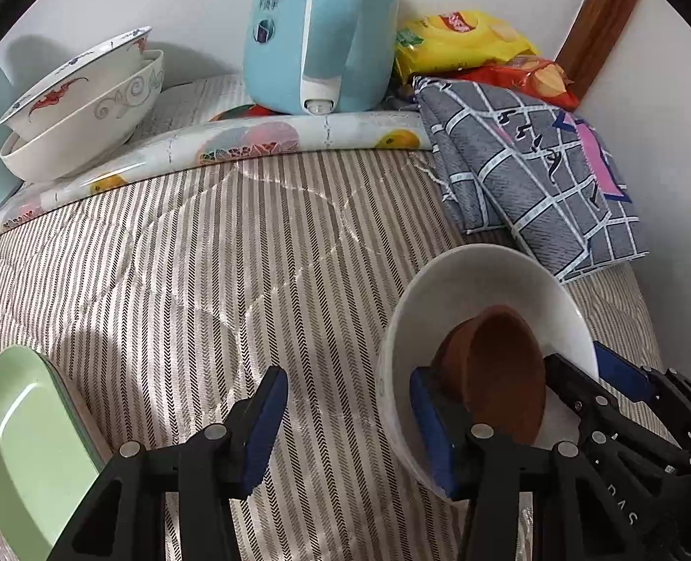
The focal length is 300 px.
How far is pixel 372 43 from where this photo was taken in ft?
0.59

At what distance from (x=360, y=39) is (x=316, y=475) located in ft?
0.92

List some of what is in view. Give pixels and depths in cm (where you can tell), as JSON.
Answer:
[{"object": "white bowl", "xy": [477, 280], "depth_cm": 13.5}, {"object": "folded grey checked cloth", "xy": [527, 177], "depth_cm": 15.2}, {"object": "green plate", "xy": [25, 447]}, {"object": "light blue kettle", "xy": [320, 30]}, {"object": "smaller brown bowl", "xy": [502, 364], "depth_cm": 12.3}]

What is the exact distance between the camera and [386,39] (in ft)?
0.60

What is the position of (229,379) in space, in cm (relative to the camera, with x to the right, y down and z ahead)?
(-5.7, 4.8, 13.5)

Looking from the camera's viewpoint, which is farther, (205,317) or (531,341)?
(205,317)

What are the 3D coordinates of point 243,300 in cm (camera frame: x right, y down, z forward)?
(-5.5, 1.1, 15.5)

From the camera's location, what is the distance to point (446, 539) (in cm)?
10.7

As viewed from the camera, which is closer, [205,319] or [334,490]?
[334,490]

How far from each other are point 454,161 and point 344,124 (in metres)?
0.08

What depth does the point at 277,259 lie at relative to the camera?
0.553 ft

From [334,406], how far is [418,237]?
4.52 inches

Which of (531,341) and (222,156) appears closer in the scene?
(531,341)

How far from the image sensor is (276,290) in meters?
0.16

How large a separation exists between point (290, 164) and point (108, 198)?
14.6 centimetres

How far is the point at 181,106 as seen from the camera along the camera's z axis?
0.766 ft

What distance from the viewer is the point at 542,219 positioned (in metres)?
0.15

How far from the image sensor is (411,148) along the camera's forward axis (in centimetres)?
21.9
